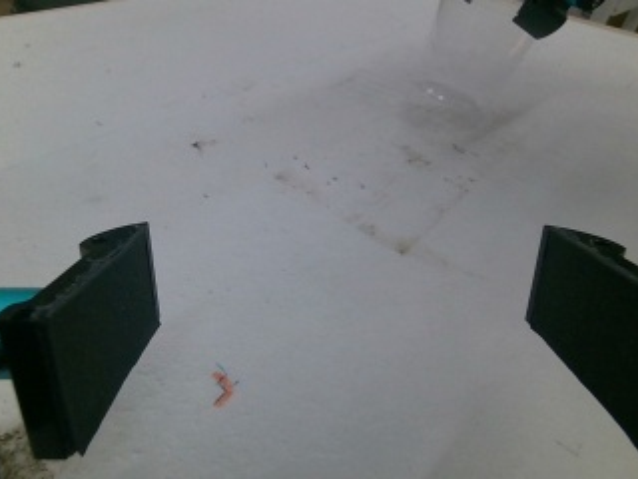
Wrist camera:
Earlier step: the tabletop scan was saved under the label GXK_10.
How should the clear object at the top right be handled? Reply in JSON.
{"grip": "gentle", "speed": "slow", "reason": "it is see-through and hard to make out, and may be easy to crush or crack"}
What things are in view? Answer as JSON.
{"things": ["white surface with dark smudges", "two black gripper fingers", "clear see-through object", "small orange-red mark", "black and teal part at the top right"]}
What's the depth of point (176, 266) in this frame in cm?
16.0
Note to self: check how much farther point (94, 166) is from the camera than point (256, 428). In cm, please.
7.9
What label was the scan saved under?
GXK_10
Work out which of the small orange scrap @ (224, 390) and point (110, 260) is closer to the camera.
point (110, 260)
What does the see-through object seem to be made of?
It seems to be made of clear plastic or glass.
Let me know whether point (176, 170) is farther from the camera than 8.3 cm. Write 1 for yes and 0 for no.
1
